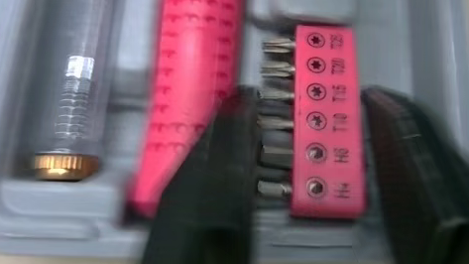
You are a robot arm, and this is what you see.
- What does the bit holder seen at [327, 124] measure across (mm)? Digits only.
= 15
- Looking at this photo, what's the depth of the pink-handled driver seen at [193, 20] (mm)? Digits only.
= 95
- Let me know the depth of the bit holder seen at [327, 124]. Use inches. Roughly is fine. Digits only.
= 4
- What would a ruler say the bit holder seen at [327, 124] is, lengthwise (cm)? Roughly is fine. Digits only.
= 5
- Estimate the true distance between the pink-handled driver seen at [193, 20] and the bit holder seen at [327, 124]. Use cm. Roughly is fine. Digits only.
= 4
